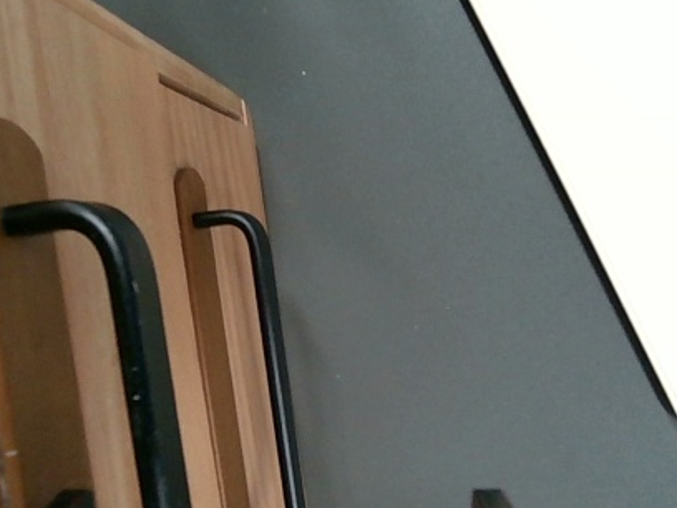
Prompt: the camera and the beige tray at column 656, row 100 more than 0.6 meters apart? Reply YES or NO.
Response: NO

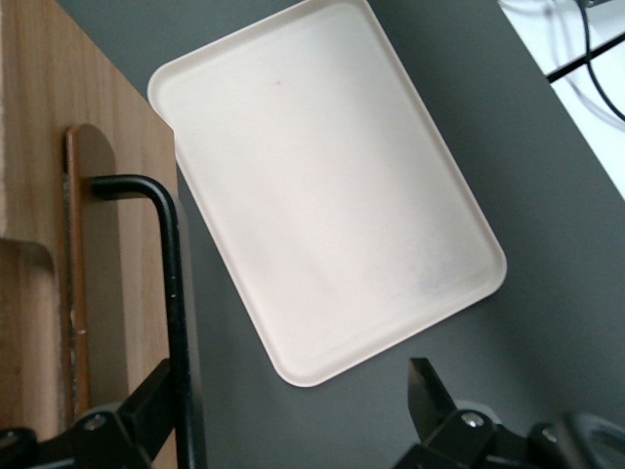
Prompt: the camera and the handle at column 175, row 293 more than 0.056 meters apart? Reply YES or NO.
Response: YES

